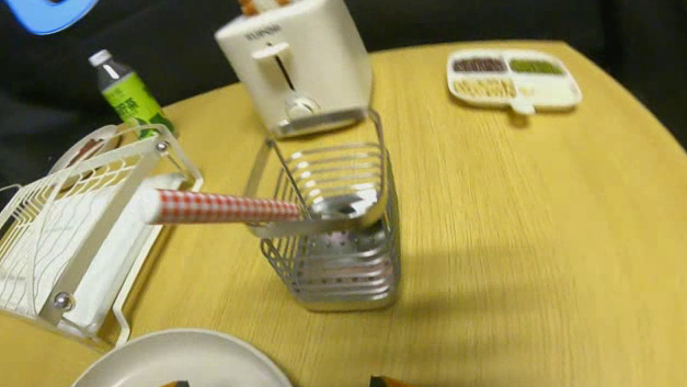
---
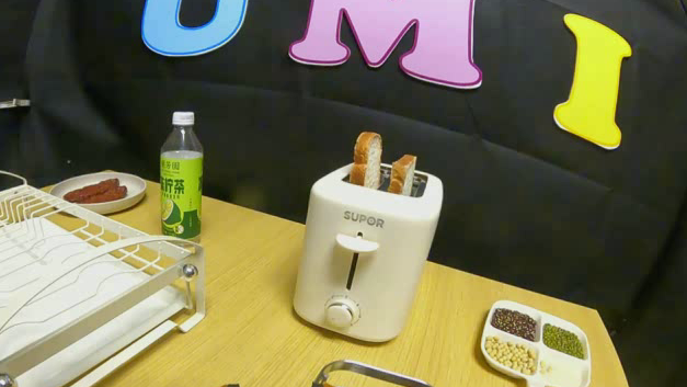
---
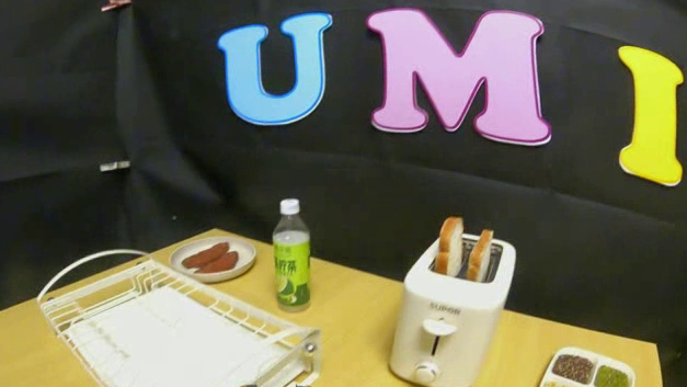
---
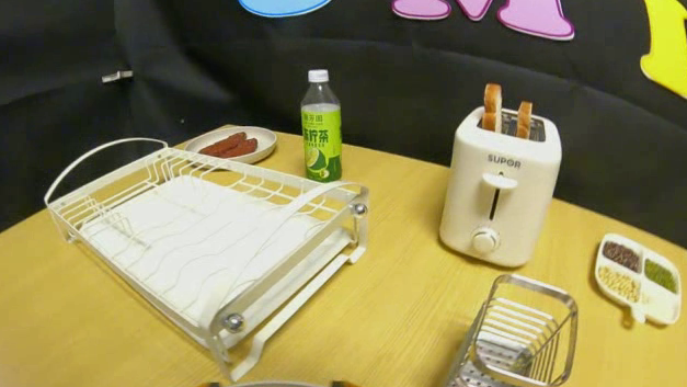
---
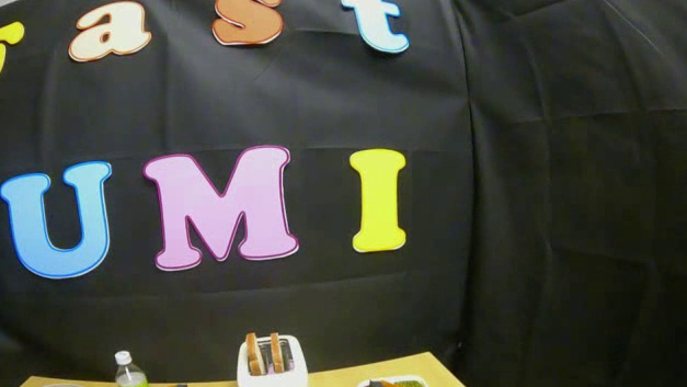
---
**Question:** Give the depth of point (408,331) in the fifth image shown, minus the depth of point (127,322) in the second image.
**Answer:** 68.5 cm.

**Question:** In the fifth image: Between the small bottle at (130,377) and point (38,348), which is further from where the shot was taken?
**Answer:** Point (38,348).

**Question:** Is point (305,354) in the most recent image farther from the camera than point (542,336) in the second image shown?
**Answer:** Yes.

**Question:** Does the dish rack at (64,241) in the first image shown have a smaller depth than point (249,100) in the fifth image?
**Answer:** Yes.

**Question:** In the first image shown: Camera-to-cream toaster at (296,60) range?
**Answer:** 32.4 cm.

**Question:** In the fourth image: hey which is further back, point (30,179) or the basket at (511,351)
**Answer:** Point (30,179).

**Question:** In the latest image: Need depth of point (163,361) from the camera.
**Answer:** 69.8 cm.

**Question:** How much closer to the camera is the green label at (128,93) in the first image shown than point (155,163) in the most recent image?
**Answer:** 29.5 cm.

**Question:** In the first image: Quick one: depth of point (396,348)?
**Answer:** 18.5 cm.

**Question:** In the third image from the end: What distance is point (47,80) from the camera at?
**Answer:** 76.6 cm.

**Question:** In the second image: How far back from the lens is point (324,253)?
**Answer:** 31.5 cm.

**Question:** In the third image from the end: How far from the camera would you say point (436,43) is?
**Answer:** 60.7 cm.

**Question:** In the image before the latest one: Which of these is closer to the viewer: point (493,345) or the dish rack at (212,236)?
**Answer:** Point (493,345).

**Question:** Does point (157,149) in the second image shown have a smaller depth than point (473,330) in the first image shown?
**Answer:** No.

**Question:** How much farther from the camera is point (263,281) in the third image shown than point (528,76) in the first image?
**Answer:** 30.3 cm.

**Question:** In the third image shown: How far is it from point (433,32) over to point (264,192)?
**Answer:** 55.9 cm.

